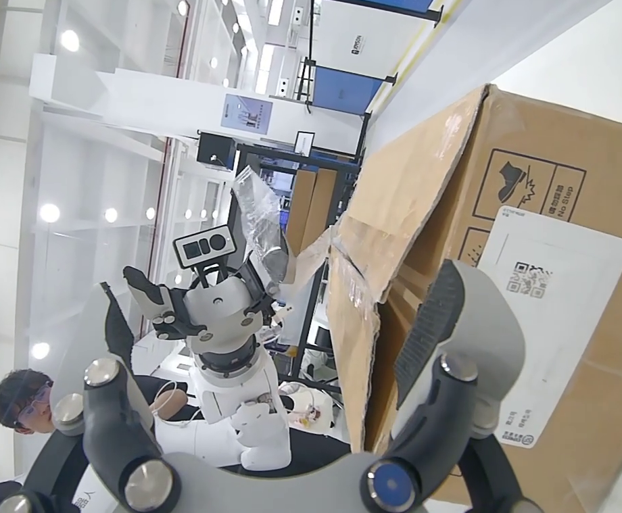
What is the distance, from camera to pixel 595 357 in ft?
0.61

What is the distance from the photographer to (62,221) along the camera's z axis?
4179 millimetres

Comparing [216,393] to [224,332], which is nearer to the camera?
[224,332]

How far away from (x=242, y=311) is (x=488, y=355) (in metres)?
0.23

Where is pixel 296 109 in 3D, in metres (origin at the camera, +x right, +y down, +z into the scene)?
(-0.195, -1.988, 4.401)

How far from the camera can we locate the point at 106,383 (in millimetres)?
71

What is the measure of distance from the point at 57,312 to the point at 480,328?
546.3 cm

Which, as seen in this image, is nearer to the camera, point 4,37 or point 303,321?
point 303,321

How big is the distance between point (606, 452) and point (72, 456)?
0.916 ft

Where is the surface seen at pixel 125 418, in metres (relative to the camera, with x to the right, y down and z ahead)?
(-0.039, 0.034, 0.067)

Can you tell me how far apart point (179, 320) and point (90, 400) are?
203 mm

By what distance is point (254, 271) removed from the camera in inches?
11.06

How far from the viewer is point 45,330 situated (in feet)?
13.22

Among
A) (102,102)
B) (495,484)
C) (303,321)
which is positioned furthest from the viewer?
(102,102)

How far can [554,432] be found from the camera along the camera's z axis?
0.646 feet

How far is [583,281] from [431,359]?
0.500 ft

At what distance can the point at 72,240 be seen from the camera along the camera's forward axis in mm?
4347

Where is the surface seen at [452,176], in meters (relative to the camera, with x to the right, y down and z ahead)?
(0.075, -0.042, 0.175)

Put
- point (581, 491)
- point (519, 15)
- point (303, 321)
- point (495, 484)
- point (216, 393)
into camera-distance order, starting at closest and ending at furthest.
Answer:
1. point (495, 484)
2. point (581, 491)
3. point (216, 393)
4. point (303, 321)
5. point (519, 15)

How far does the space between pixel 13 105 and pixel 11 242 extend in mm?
1619

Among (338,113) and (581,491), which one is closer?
(581,491)

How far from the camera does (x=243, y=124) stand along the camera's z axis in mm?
4393

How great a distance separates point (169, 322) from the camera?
0.854ft
